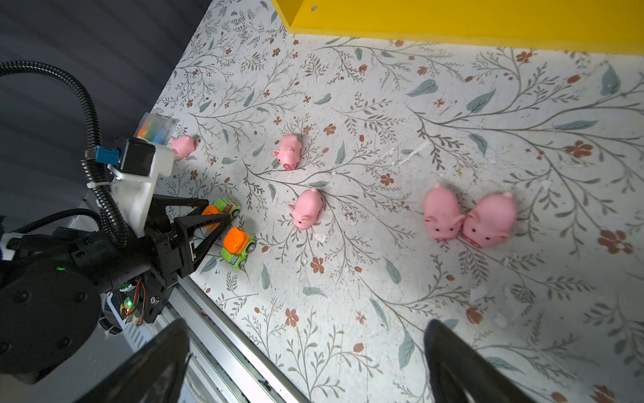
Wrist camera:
Distance from camera to the surface at x=480, y=47: does it exceed 40 cm? Write 1 for yes and 0 for no.
=> 0
Does the surface at x=121, y=37 lie beyond 120 cm of the camera? Write 1 for yes and 0 for no.
=> 0
Which has the lower depth value, the surface at x=264, y=141 or the surface at x=431, y=81?
=> the surface at x=431, y=81
Along the viewing direction, how far away is the surface at x=378, y=293, in centimeters?
=> 25.0 cm
How far into the scene is the surface at x=541, y=37, counting from the camera, in centimeters?
=> 25.0 cm
i need the depth for the surface at x=581, y=377
(Unit: centimeters)
=> 18.8 cm
Not the pixel distance, the real one: how far is the surface at x=581, y=377 from the surface at x=480, y=47, in centimeters?
=> 29.8 cm
